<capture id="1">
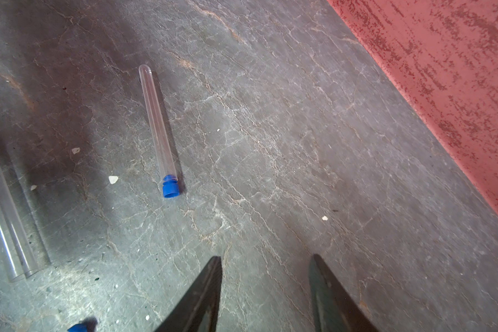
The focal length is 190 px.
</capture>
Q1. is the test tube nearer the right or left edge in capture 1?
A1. Left.

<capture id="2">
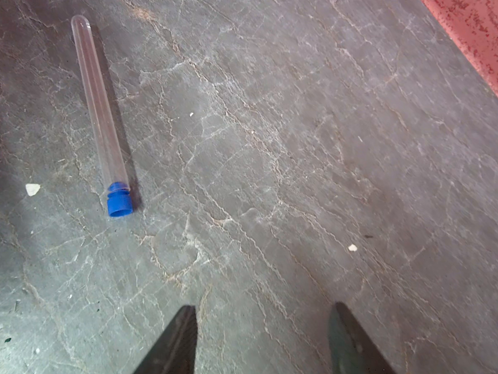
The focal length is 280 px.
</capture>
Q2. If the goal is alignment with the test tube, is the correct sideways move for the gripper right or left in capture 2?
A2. Left.

